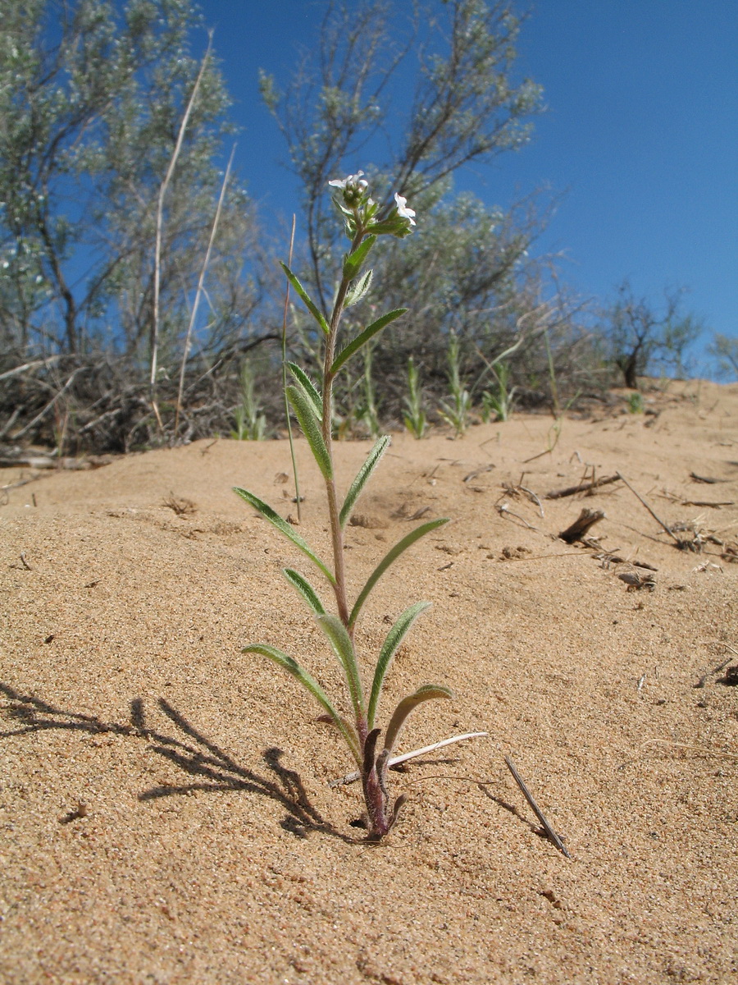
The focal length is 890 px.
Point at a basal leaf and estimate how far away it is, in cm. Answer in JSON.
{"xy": [390, 652], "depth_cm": 19.4}
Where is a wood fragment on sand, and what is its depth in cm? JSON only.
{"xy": [412, 755], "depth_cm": 21.0}
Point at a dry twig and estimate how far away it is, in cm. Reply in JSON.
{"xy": [536, 808], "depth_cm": 19.5}
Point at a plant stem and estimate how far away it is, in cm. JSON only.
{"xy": [330, 453], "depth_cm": 18.2}
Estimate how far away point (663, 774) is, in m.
0.21
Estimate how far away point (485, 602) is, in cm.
28.2
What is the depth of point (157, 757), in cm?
18.9
